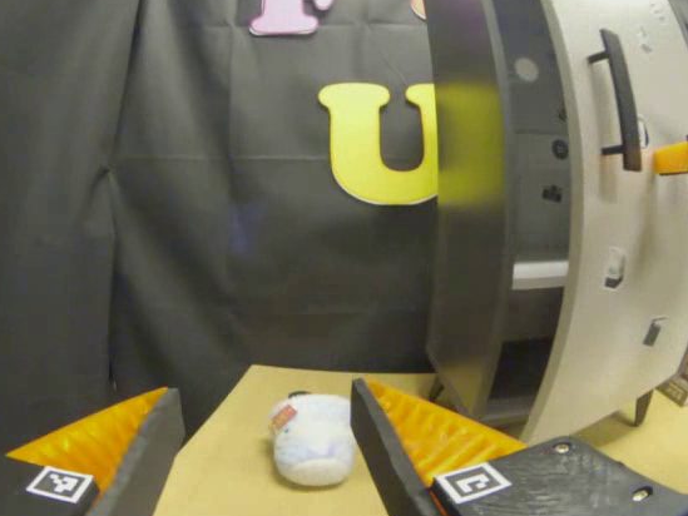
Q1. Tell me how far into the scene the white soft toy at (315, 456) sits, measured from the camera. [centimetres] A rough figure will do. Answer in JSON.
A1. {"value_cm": 51}

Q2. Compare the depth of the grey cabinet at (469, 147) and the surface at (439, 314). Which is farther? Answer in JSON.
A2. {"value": "surface at (439, 314)"}

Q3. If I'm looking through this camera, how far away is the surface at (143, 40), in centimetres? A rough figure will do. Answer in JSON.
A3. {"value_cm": 93}

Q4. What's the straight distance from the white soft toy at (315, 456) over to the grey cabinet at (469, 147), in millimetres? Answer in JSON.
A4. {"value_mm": 562}

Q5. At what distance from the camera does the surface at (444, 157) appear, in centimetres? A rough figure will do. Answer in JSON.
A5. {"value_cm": 76}

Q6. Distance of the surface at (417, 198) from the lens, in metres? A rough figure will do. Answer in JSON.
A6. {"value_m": 0.98}

